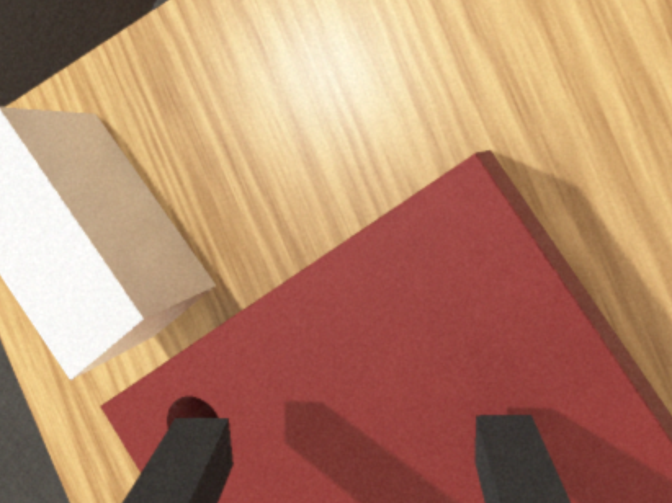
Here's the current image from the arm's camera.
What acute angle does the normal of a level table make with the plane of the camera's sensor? 67 degrees
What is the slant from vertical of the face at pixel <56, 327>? 90 degrees
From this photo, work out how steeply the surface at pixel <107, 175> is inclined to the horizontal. 90 degrees
